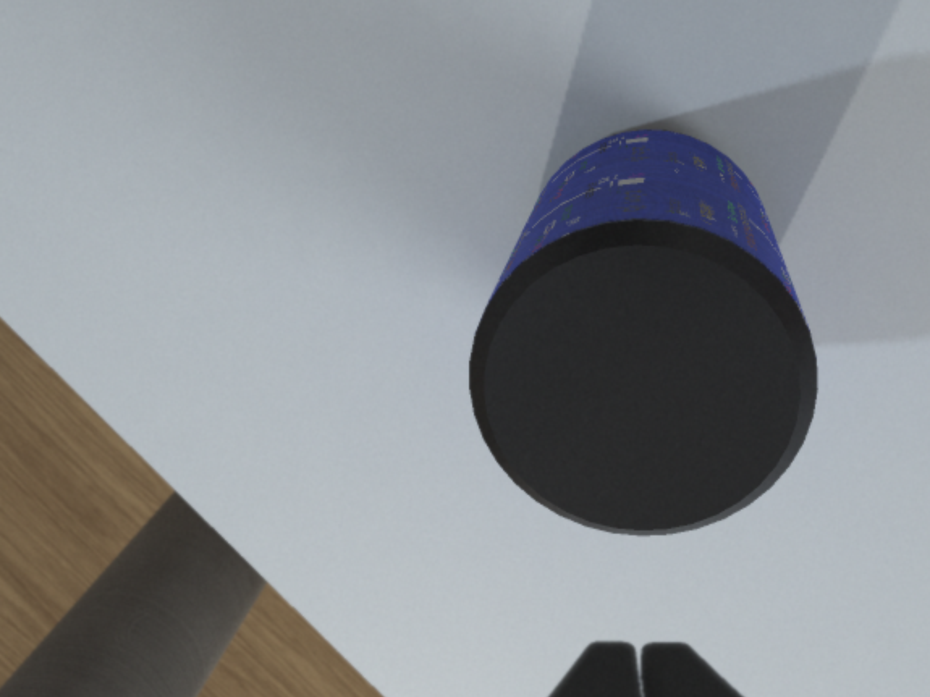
> How much do the fingers need to go left or right to get in line with the can @ (644, 342)? No need to be exact.
right: 0.01 metres
> Figure out the three-component gripper-frame offset to the spot at pixel (765, 167). No need to be exact.
right: 0.05 metres, up: 0.02 metres, forward: 0.20 metres
> The spot at pixel (497, 422), left or right of the fingertips, and how much? No need to be exact.
left: 0.02 metres
> How far does the hand have to reach forward to get level with the can @ (644, 342)? No need to be exact.
approximately 0.10 metres
